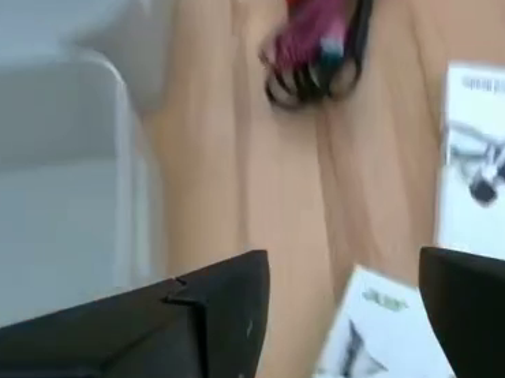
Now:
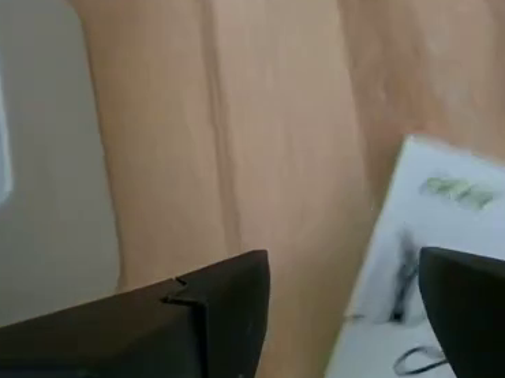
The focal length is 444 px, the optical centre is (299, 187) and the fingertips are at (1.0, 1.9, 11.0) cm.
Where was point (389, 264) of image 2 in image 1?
[343, 341]
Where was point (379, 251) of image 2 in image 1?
[337, 333]
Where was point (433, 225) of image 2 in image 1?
[369, 320]
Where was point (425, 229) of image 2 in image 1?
[364, 321]
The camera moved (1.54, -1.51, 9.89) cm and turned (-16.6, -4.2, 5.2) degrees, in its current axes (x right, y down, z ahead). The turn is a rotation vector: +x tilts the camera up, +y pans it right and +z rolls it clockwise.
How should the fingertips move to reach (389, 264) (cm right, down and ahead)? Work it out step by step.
Same point in image 1: (343, 341)
Lens distortion: small
Corrected for the turn = (343, 341) rotated by (16.6, 4.2, -5.2) degrees = (381, 202)
Shift in y = 202 - 264 = -62 px
Pixels from centre = 202 - 187 = 15 px
Depth = (focal length * move down - pixels from centre * move ahead) / shift = (444 * (-1.51) - 15 * 9.89) / (-62) = (-670.44 - 148.35) / (-62) = -818.79 / (-62) = 13.2 cm
Right of the camera = (x - centre x) * depth / focal length = (389 - 299) * 13.2 / 444 = 2.7 cm
Down from the camera = (y - centre y) * depth / focal length = (264 - 187) * 13.2 / 444 = 2.3 cm
From the fingertips = (right, down, depth) - fingertips = (2.7, 2.3, 13.2) - (1.0, 1.9, 11.0) = (1.7, 0.4, 2.2) cm
Between the fingers? no
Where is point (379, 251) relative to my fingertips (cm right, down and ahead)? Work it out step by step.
Same point in image 1: (337, 333)
Lens distortion: small
Corrected for the turn = (337, 333) rotated by (16.6, 4.2, -5.2) degrees = (374, 195)
Shift in y = 195 - 251 = -56 px
Pixels from centre = 195 - 187 = 8 px
Depth = (focal length * move down - pixels from centre * move ahead) / shift = (444 * (-1.51) - 8 * 9.89) / (-56) = (-670.44 - 79.12) / (-56) = -749.56 / (-56) = 13.4 cm
Right of the camera = (x - centre x) * depth / focal length = (379 - 299) * 13.4 / 444 = 2.4 cm
Down from the camera = (y - centre y) * depth / focal length = (251 - 187) * 13.4 / 444 = 1.9 cm
From the fingertips = (right, down, depth) - fingertips = (2.4, 1.9, 13.4) - (1.0, 1.9, 11.0) = (1.4, 0.0, 2.4) cm
Between the fingers? no
